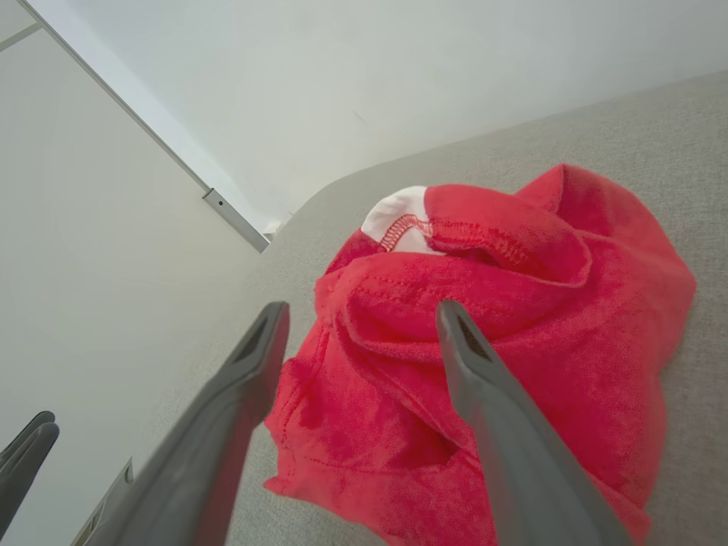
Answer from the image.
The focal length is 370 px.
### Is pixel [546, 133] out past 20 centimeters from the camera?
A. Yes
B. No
A.

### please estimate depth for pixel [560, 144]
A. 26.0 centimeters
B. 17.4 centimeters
A.

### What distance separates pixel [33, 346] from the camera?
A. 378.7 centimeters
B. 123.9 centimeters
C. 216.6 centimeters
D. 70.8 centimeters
D.

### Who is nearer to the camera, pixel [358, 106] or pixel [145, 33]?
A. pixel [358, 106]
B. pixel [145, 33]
A.

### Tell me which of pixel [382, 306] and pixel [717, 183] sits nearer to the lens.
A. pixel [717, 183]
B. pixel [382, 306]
B.

